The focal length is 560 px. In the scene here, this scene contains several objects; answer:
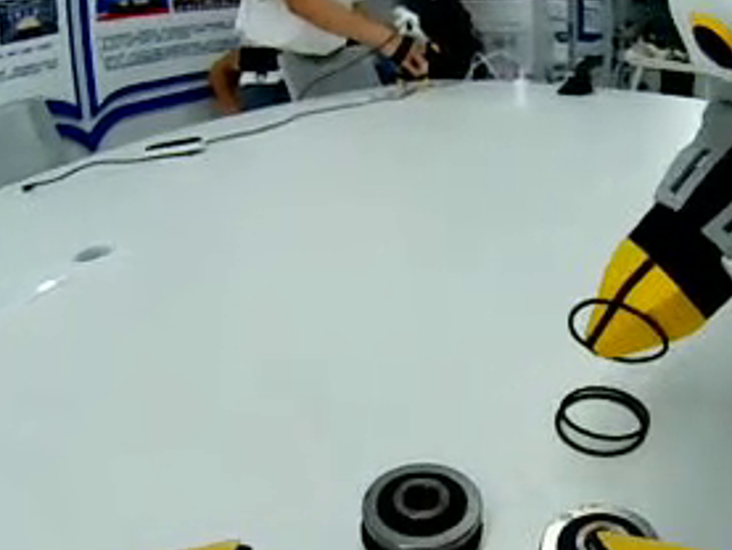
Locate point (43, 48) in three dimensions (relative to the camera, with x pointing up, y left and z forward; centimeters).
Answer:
(88.6, 128.6, 182.1)

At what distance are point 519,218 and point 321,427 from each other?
0.31m

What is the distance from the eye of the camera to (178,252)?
1.562 feet

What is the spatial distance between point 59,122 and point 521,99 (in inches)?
70.51

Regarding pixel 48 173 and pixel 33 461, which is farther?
pixel 48 173

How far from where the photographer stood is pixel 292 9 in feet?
4.64

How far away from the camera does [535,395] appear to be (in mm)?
260

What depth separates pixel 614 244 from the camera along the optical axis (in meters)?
0.42

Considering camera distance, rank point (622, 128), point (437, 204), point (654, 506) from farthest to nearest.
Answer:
point (622, 128) > point (437, 204) > point (654, 506)

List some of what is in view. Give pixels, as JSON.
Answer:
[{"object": "thin black rubber ring", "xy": [577, 334]}]

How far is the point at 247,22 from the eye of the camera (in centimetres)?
152.4

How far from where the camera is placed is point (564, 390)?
26.1 centimetres

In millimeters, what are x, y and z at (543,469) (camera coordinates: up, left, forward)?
(-81, -72, 214)

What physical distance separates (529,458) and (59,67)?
2.32 meters

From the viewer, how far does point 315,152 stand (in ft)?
2.65

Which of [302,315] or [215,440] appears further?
[302,315]

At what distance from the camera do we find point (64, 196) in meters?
0.73

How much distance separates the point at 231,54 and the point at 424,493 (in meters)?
2.72
